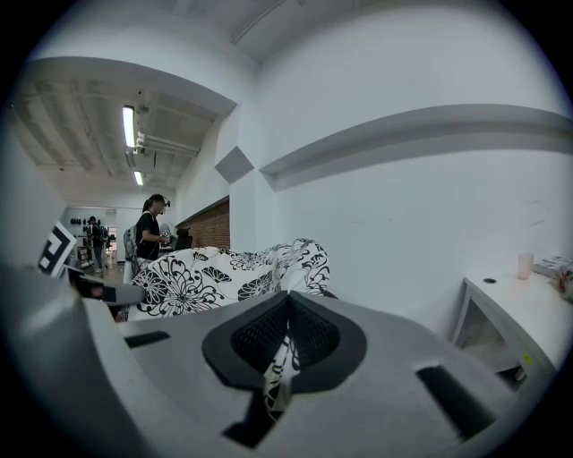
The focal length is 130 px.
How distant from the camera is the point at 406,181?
19.12 inches

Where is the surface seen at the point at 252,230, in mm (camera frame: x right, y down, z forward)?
(-248, 39, 908)

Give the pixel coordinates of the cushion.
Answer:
(223, 274)

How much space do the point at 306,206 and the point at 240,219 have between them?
52.5cm

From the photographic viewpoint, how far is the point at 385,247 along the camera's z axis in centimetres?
55.3

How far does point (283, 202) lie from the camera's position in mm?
967

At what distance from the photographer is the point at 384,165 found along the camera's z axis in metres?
0.55

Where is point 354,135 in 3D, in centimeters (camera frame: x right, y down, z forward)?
(33.5, -44.7, 56.1)

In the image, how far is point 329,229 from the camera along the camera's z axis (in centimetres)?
74.2

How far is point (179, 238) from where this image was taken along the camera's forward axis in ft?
7.03

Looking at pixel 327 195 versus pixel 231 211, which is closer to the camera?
pixel 327 195

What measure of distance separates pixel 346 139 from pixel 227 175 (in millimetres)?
962

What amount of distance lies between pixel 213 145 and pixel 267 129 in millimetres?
1456

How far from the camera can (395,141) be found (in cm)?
50.0

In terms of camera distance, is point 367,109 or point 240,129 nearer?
point 367,109

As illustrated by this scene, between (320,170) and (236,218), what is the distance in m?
0.72

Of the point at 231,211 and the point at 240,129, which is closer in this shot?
the point at 240,129

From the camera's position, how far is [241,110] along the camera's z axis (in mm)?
826
